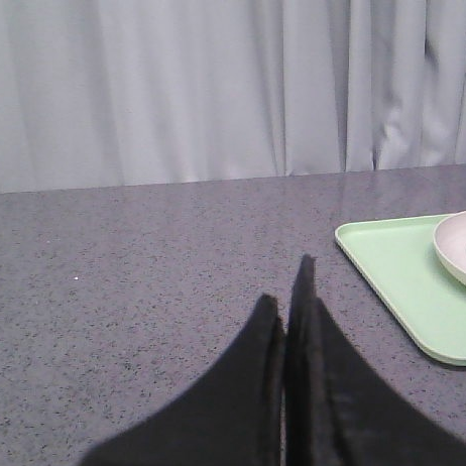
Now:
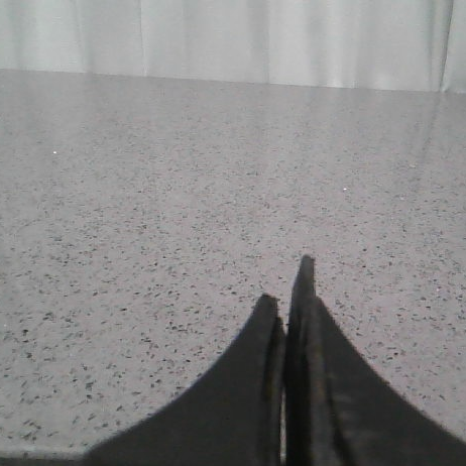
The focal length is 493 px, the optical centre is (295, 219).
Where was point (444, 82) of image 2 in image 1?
[287, 166]
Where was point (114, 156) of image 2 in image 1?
out of view
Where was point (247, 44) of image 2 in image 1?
[97, 150]
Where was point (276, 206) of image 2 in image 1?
[133, 362]
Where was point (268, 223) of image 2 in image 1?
[126, 387]
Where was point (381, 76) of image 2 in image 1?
[231, 165]
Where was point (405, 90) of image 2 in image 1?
[255, 175]
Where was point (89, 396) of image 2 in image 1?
out of view
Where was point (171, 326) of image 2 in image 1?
out of view
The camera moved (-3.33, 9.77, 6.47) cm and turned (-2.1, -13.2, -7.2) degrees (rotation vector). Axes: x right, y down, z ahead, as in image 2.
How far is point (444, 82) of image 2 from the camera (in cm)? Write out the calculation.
Match in image 1: (287, 166)
Lens distortion: small
With the camera's turn undone = (287, 166) rotated by (2.1, 13.2, 7.2) degrees = (410, 153)
Parallax in y = 153 - 82 = 71 px
Pixels from centre = 153 - 219 = -66 px
Depth = (focal length * move down - pixels from centre * move ahead) / parallax = (493 * 9.77 - (-66) * 6.47) / 71 = (4816.61 - (-427.02)) / 71 = 5243.63 / 71 = 73.9 cm
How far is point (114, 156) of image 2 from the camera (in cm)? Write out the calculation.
Match in image 1: out of view, so can't triangulate
Depth by eye ≈ 43.2 cm
